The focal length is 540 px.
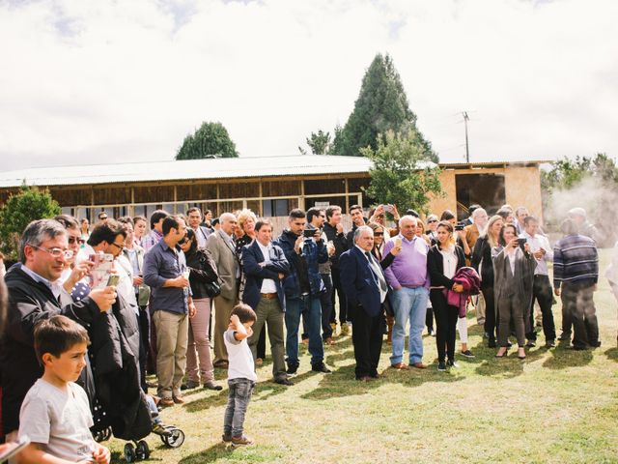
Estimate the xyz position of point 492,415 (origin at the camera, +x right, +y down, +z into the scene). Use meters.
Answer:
(1.91, 1.90, 5.58)

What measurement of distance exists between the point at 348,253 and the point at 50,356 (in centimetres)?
492

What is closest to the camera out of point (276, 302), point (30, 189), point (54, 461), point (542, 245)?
point (54, 461)

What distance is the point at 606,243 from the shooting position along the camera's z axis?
13180 mm

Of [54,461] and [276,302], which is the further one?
[276,302]

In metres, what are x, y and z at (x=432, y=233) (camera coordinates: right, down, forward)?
(2.38, 0.03, 10.40)

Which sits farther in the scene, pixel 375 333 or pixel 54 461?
pixel 375 333

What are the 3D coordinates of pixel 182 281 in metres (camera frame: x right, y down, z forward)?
(-1.41, 0.56, 6.01)

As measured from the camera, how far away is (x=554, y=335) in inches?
345

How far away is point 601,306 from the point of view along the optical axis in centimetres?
1154

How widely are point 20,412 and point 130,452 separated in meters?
2.10

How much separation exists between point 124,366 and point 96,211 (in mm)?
24257

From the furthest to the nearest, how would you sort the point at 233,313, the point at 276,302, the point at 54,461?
1. the point at 276,302
2. the point at 233,313
3. the point at 54,461

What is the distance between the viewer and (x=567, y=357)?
7.97 m

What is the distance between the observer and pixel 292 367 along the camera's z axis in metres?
7.48

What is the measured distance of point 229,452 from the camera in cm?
476

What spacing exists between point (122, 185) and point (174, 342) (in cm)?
2096

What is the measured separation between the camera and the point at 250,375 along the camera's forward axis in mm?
5055

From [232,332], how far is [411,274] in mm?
3413

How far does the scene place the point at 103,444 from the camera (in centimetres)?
505

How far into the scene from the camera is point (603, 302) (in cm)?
1212

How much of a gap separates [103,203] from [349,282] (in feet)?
72.3
